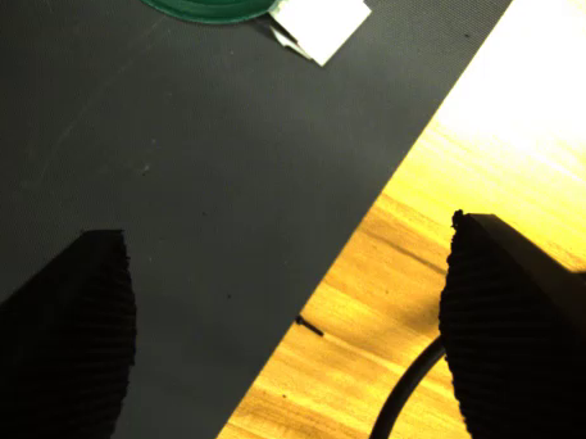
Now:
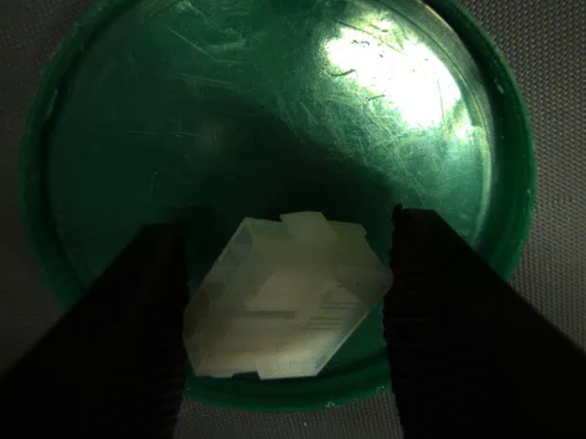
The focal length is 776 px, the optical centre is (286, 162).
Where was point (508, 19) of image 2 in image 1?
out of view
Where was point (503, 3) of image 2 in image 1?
out of view
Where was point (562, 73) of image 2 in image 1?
out of view
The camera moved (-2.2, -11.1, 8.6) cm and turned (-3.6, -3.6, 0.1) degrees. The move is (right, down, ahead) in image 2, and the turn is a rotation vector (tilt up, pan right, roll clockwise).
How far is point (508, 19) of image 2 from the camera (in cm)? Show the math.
Same point in image 1: out of view, so can't triangulate
Depth: about 12.9 cm
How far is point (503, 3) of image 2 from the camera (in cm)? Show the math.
Same point in image 1: out of view, so can't triangulate
Depth: about 12.8 cm
